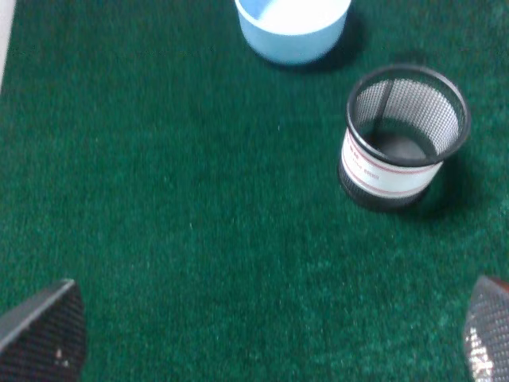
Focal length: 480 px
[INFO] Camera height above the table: 39.3cm.
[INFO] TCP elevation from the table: 26.8cm.
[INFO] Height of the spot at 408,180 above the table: 6.2cm.
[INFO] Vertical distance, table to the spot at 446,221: 0.0cm.
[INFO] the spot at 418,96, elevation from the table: 6.7cm.
